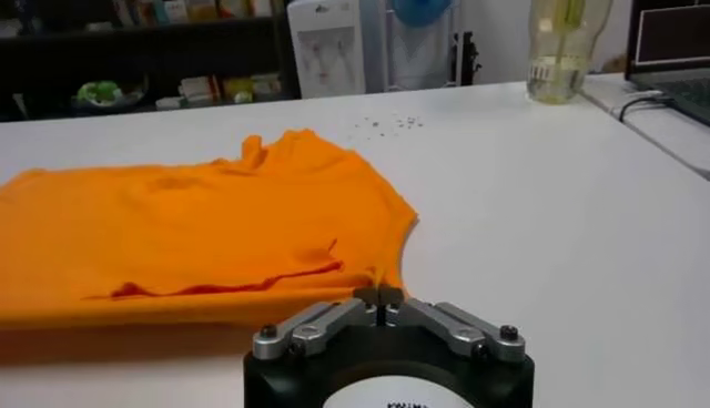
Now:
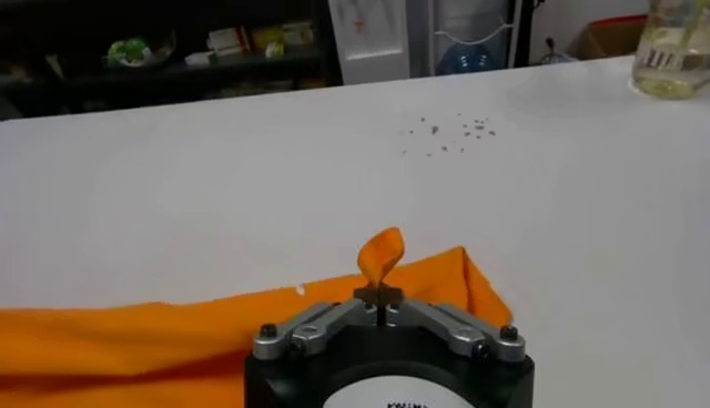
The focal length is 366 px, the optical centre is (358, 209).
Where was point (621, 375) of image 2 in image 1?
[504, 258]
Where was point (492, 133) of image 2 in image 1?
[420, 125]
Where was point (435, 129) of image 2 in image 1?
[375, 124]
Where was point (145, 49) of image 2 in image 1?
[117, 90]
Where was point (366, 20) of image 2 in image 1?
[328, 72]
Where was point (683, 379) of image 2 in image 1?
[546, 256]
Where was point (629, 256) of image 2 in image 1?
[517, 192]
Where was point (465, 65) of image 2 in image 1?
hidden
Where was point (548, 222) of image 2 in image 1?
[459, 176]
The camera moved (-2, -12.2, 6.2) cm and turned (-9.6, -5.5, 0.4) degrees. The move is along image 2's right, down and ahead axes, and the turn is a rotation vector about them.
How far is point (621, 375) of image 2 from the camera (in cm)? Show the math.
In image 1: (504, 258)
Lens distortion: small
Without the rotation = (504, 258) rotated by (9.6, 5.5, -0.4) degrees = (545, 196)
Parallax in y = 196 - 375 = -179 px
Pixels from centre = 196 - 209 = -13 px
Depth = (focal length · move down - pixels from centre · move ahead) / parallax = (366 · (-12.2) - (-13) · 6.2) / (-179) = (-4465.2 - (-80.6)) / (-179) = -4384.6 / (-179) = 24.5 cm
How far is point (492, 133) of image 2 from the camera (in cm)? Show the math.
In image 1: (420, 125)
Lens distortion: small
Without the rotation = (420, 125) rotated by (9.6, 5.5, -0.4) degrees = (461, 54)
Parallax in y = 54 - 133 = -79 px
Pixels from centre = 54 - 209 = -155 px
Depth = (focal length · move down - pixels from centre · move ahead) / parallax = (366 · (-12.2) - (-155) · 6.2) / (-79) = (-4465.2 - (-961)) / (-79) = -3504.2 / (-79) = 44.4 cm
